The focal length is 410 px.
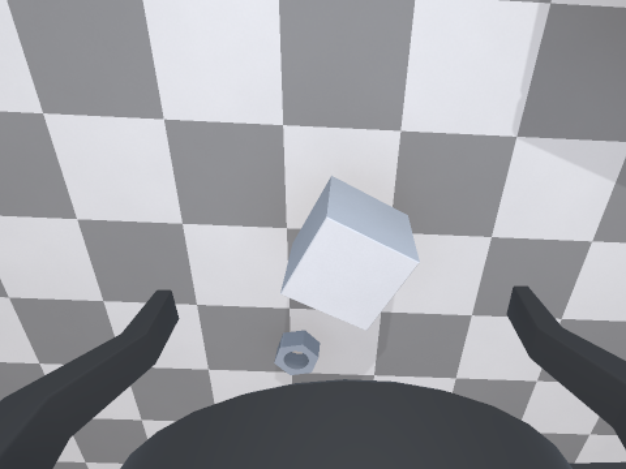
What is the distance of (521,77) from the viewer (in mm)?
138

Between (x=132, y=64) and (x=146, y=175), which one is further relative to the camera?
(x=146, y=175)

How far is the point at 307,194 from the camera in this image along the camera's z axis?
16.8 cm

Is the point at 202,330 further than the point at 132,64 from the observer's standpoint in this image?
Yes

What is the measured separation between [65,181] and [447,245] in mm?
159

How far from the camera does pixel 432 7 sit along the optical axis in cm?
13.1

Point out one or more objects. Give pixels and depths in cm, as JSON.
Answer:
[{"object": "nut", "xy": [296, 358], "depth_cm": 21.1}, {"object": "block", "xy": [350, 255], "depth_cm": 13.9}]

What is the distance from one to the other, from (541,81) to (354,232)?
0.086 meters

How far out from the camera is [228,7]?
13.7 centimetres

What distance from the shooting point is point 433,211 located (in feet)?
0.548

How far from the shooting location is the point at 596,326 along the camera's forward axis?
0.190 meters

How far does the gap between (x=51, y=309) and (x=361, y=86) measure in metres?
0.180

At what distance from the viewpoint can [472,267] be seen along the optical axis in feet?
0.587

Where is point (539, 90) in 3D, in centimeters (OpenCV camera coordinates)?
(8.1, -5.1, 14.0)

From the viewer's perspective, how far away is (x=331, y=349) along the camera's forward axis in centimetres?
21.1

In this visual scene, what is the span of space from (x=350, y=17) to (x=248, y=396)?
126 mm

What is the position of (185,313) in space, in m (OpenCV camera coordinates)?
(-0.061, 0.038, 0.205)
